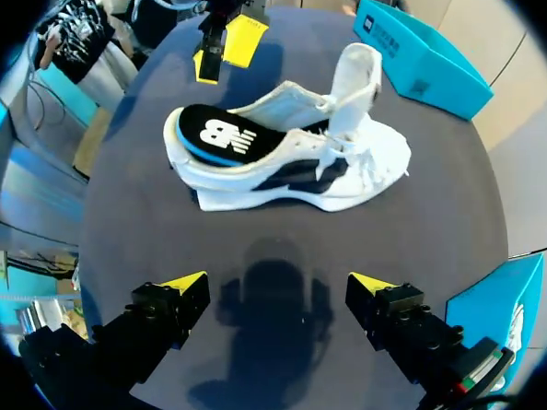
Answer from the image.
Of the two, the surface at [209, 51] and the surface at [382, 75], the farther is the surface at [382, 75].
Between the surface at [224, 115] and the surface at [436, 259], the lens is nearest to the surface at [224, 115].
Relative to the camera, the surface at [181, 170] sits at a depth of 0.16 meters.
